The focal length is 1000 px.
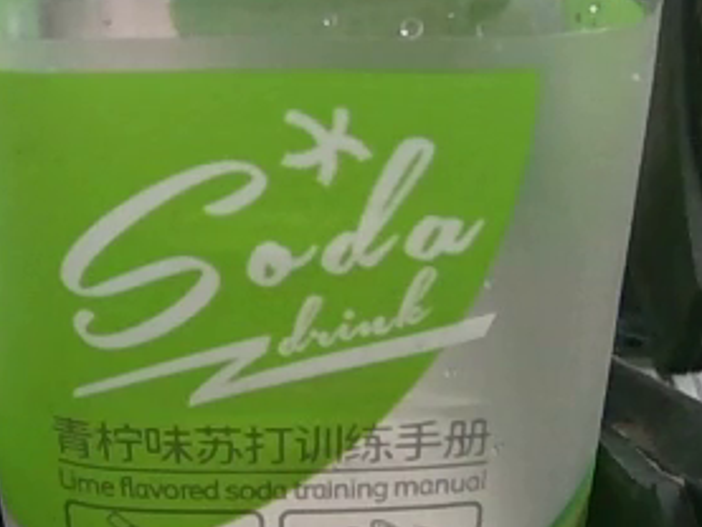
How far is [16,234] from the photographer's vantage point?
0.07 metres

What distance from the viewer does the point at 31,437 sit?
0.08 metres

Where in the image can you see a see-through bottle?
[280,317]

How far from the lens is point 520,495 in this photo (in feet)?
0.27

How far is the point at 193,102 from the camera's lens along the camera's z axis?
65 millimetres

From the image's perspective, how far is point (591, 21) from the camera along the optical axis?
67 millimetres

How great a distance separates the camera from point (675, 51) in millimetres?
89

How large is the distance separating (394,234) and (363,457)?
18 mm

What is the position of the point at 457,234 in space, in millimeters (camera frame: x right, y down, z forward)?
(7, -2, 70)

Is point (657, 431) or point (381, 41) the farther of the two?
point (657, 431)

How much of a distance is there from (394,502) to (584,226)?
0.03 meters

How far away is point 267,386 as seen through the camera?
7.4cm

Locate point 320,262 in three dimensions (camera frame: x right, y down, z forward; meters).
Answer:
(-0.002, 0.000, 0.070)

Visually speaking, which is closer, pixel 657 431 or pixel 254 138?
pixel 254 138

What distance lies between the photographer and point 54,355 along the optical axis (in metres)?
0.07

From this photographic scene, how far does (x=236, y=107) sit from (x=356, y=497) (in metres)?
0.03

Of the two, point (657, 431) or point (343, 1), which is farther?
point (657, 431)
